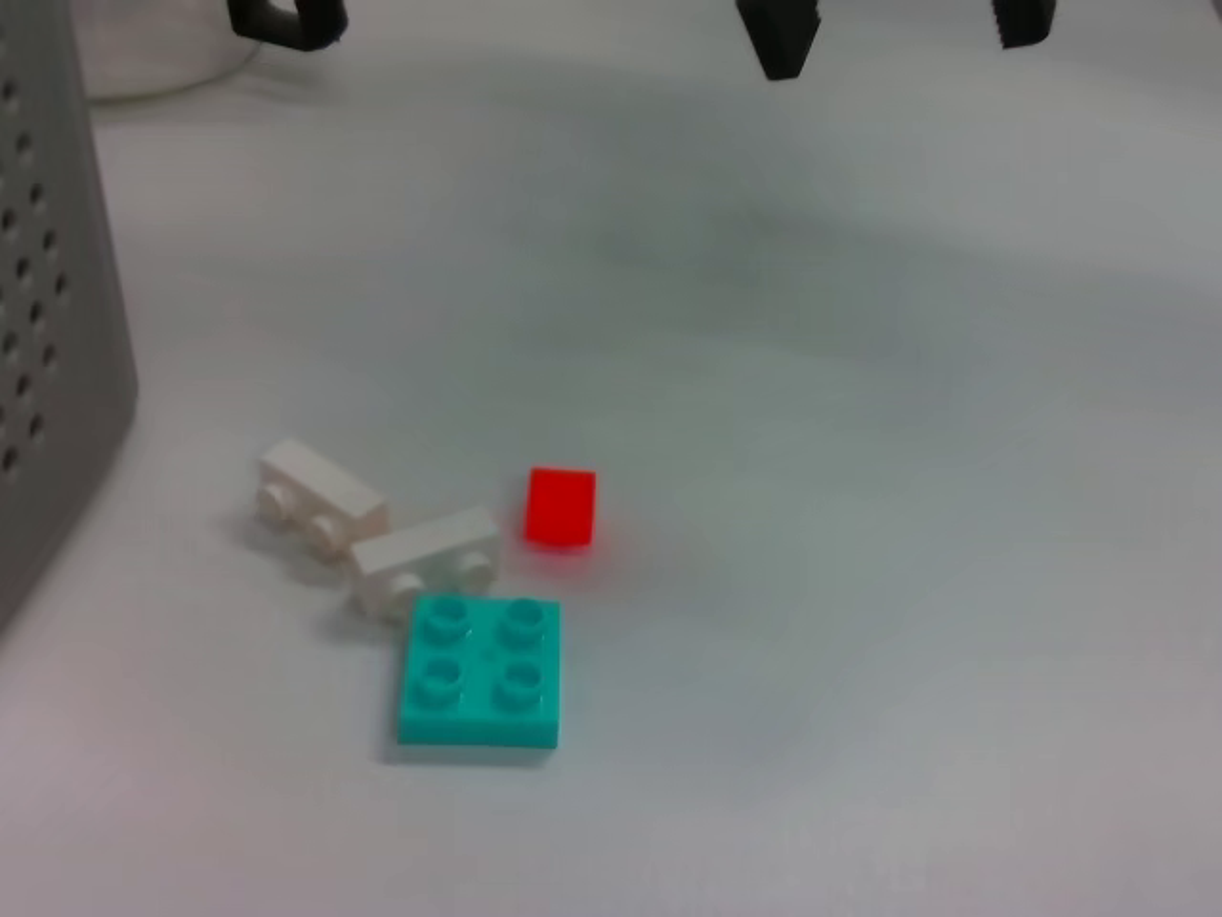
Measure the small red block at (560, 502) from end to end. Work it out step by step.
Physical size ≈ 1.8 cm
Opposite edges: (557, 547), (563, 471)
Size in the image = √((563 − 557)² + (547 − 471)²) = 76 px
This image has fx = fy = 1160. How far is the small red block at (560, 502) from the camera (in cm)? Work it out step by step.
Depth = focal length × physical size / size in the image = 1160 × 1.8 / 76 = 27.5 cm
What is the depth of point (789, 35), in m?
0.233
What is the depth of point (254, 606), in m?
0.252
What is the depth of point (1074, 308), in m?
0.365
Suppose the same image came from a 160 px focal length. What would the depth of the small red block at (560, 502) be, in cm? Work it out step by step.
Depth = focal length × physical size / size in the image = 160 × 1.8 / 76 = 3.8 cm
